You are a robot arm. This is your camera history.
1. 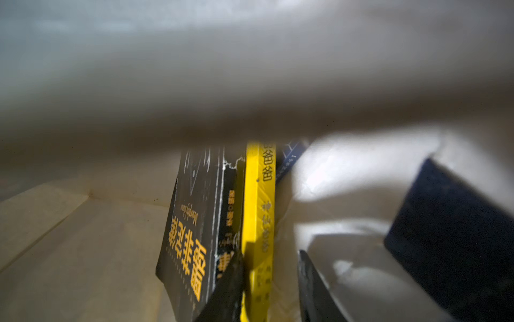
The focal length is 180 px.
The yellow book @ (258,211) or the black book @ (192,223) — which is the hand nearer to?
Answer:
The yellow book
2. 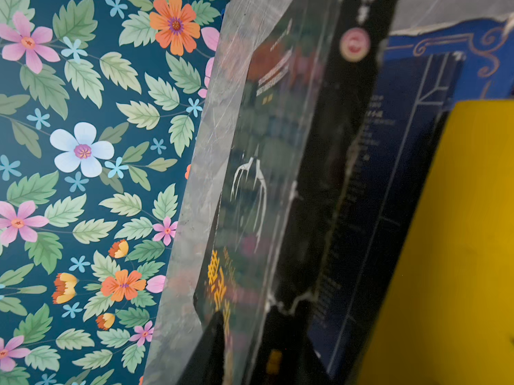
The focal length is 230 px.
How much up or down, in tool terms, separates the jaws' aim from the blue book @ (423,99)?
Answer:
Up 78 mm
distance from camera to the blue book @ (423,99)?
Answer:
89 mm
